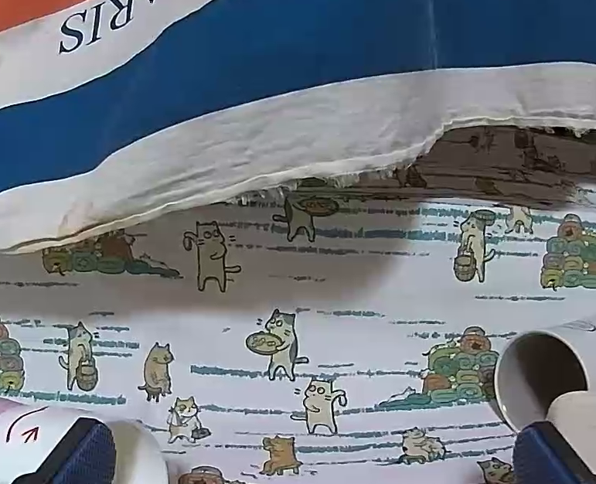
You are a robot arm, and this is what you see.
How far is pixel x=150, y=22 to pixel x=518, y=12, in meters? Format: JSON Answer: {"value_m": 0.245}
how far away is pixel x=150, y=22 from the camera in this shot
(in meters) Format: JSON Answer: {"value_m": 0.259}
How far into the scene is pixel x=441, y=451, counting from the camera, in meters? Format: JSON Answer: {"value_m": 0.284}
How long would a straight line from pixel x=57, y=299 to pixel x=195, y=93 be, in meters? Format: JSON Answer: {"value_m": 0.210}
